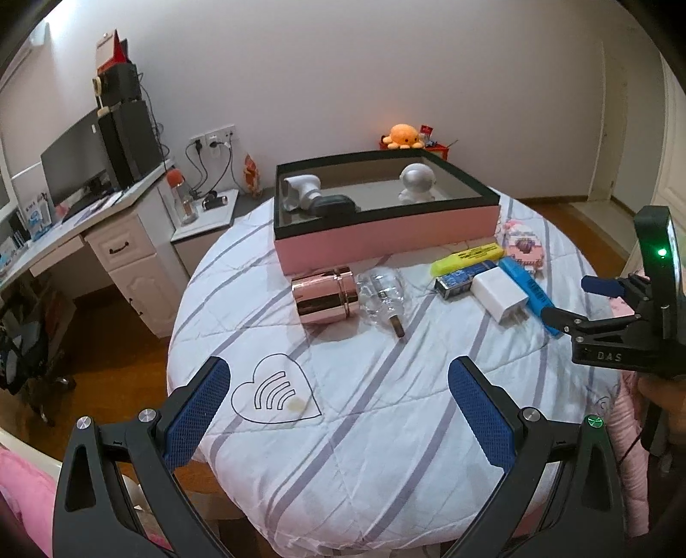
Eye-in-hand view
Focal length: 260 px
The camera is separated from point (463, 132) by 134 centimeters.
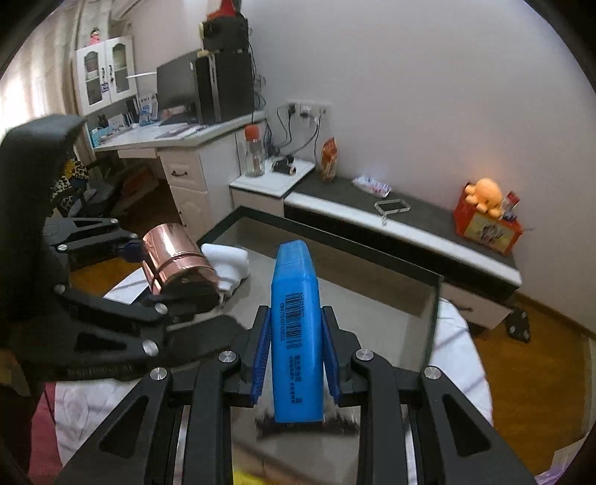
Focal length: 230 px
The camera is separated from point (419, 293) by 24 centimeters.
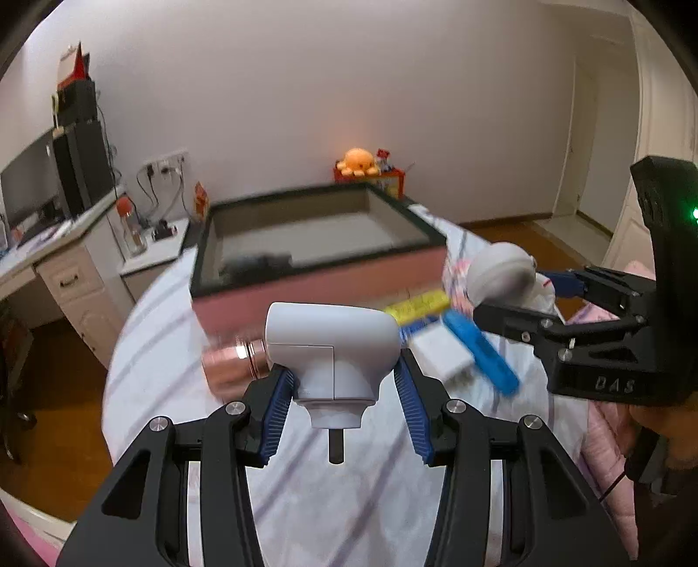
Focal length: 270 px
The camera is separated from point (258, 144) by 114 centimeters.
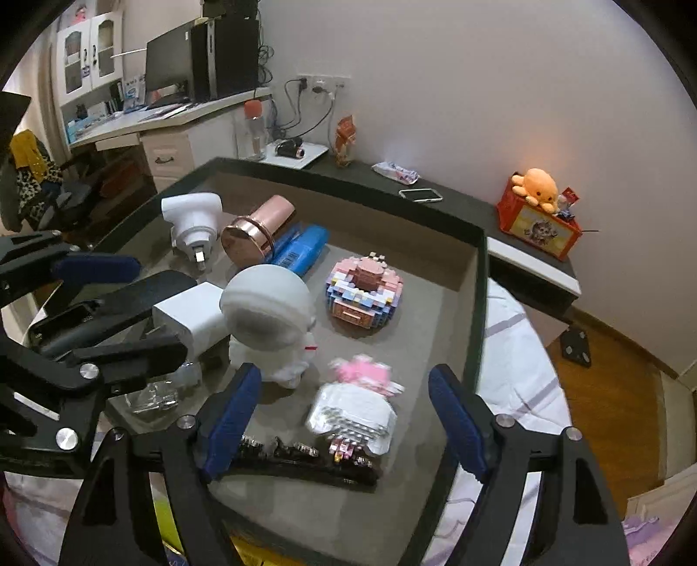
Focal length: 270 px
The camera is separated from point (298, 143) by 105 centimeters.
